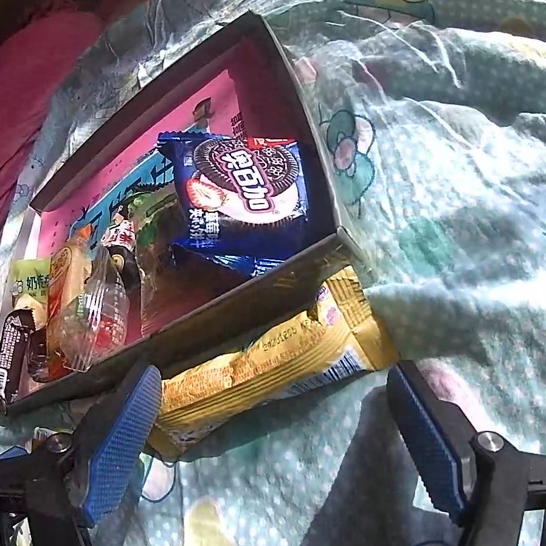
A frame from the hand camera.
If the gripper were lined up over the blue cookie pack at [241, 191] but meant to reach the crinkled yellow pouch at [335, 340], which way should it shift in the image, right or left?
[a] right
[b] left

a

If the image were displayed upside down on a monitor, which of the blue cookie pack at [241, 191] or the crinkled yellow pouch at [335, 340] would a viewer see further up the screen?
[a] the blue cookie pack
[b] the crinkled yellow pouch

b

